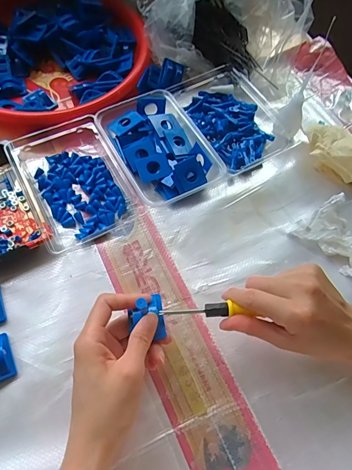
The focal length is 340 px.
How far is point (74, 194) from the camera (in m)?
0.404
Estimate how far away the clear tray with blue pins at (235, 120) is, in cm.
48.0
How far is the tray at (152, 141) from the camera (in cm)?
44.1
